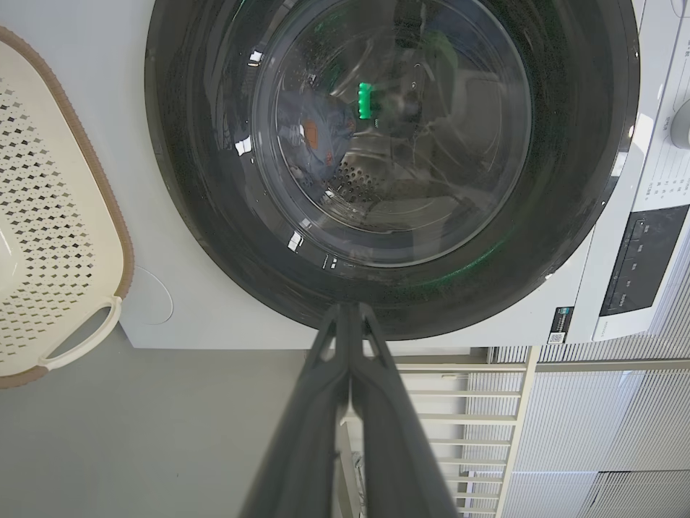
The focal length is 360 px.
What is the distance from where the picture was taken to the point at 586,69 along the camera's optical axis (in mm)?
283

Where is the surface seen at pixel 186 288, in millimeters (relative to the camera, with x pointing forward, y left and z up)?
(492, 218, -41)

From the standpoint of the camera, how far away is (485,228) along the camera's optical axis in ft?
1.274

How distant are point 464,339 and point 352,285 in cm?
17.0

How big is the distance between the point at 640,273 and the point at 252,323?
1.615ft

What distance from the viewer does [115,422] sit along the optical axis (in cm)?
56.5

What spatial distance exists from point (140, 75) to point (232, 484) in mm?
976

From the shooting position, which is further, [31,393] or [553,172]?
[31,393]

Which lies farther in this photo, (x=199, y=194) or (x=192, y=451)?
(x=192, y=451)

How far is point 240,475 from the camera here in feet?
3.176

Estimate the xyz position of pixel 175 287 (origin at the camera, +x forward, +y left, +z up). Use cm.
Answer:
(49.5, 23.3, -4.0)

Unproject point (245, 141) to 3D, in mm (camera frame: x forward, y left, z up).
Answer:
(372, 105, 123)

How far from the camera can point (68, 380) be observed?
0.486m

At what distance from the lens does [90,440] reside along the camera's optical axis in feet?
1.700

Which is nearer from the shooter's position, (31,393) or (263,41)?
(263,41)

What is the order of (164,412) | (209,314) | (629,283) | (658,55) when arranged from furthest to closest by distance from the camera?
(164,412) > (209,314) > (629,283) > (658,55)

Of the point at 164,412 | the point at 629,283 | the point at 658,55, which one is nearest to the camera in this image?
the point at 658,55

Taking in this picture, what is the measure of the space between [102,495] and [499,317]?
24.87 inches

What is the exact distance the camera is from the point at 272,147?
405 mm

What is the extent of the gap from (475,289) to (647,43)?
271 mm

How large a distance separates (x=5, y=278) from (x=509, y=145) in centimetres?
58.1

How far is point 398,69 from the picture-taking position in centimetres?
37.9

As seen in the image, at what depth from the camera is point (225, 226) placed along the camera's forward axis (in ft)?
1.278
